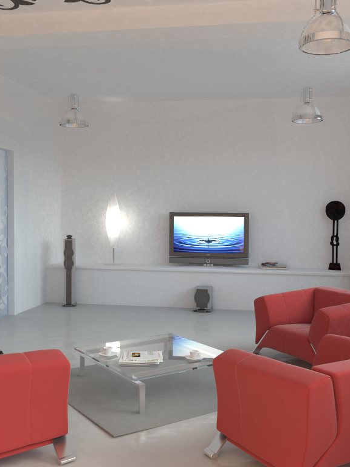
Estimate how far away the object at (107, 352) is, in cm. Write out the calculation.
Edge pixels: (98, 352), (118, 354)
True span ≈ 17.7 cm
Span in the image = sqrt((118 - 98)^2 + (354 - 352)^2) = 20 px
Focal length ≈ 540 px
Distance from the camera = focal length * true span / span in the image = 540 * 17.7 / 20 = 477.9 cm
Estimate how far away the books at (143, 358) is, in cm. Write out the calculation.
Edge pixels: (120, 358), (163, 358)
True span ≈ 37.8 cm
Span in the image = 163 - 120 = 43 px
Distance from the camera = focal length * true span / span in the image = 540 * 37.8 / 43 = 474.7 cm
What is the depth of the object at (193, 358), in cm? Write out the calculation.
Edge pixels: (183, 356), (202, 356)
True span ≈ 16.0 cm
Span in the image = 202 - 183 = 19 px
Distance from the camera = focal length * true span / span in the image = 540 * 16.0 / 19 = 454.7 cm
